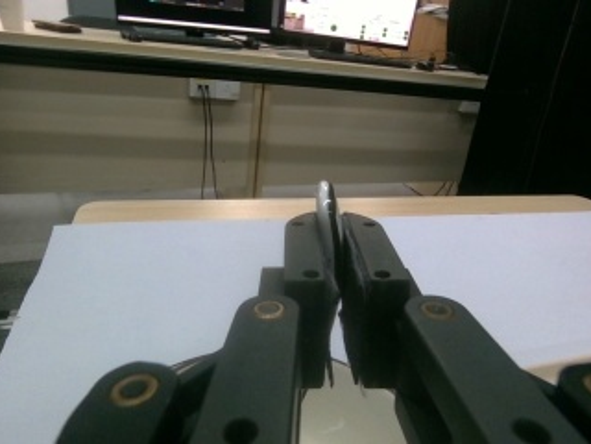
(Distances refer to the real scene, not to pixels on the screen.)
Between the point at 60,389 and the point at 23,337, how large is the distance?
53 mm

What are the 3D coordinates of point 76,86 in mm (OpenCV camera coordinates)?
(-645, -400, 1168)

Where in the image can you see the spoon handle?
(325, 197)

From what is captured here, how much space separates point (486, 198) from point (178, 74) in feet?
2.441

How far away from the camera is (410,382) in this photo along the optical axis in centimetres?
7.2

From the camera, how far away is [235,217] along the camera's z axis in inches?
18.18

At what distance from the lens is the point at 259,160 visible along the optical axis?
1.494 meters

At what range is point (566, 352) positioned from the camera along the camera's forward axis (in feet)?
0.959

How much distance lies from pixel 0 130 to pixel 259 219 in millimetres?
1105

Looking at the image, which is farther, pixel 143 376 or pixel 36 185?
pixel 36 185

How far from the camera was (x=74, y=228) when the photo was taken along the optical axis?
36.0 cm

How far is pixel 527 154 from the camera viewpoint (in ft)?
4.698

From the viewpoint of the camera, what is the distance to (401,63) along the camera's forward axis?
1603 mm

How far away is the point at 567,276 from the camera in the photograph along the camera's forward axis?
1.298ft

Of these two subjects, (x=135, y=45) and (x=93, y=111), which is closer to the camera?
(x=135, y=45)

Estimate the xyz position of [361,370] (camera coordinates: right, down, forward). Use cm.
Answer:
(1.3, 3.0, 8.2)

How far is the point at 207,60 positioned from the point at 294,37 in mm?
774

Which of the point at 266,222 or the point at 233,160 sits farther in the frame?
the point at 233,160
